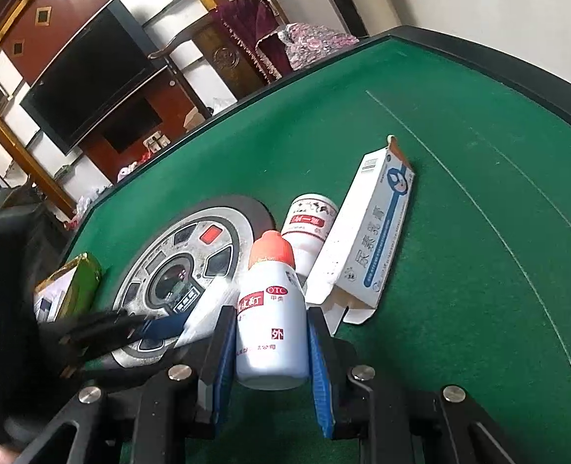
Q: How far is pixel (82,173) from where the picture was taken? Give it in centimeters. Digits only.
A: 229.9
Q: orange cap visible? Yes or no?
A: Yes
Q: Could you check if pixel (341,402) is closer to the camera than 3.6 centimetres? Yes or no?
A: No
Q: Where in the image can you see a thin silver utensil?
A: Thin silver utensil not found
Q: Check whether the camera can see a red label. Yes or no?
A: Yes
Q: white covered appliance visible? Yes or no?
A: No
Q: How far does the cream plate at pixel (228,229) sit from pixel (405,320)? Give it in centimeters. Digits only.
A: Not in frame
